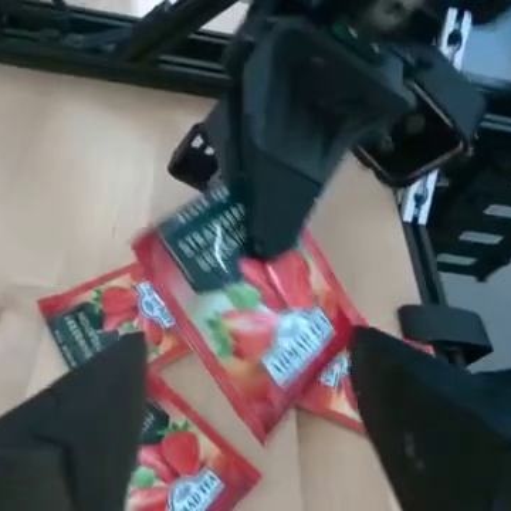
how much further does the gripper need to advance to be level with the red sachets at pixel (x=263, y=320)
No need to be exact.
3 cm
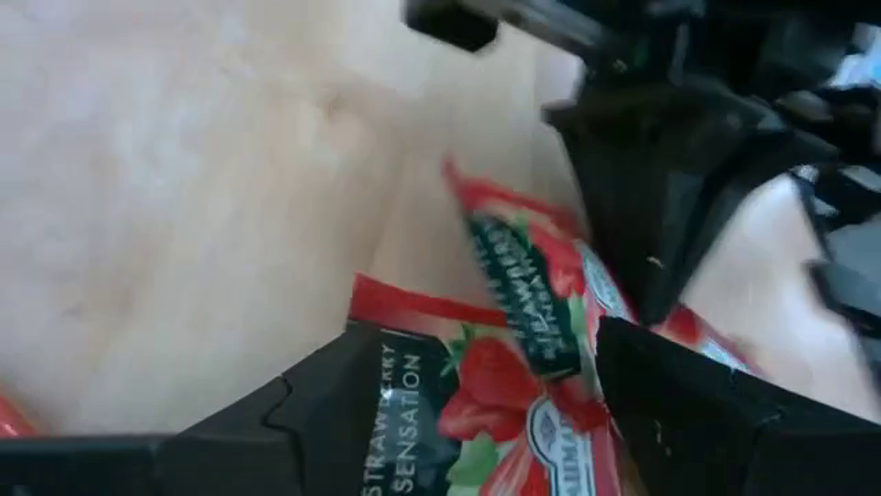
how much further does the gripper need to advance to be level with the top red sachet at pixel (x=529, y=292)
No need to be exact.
1 cm
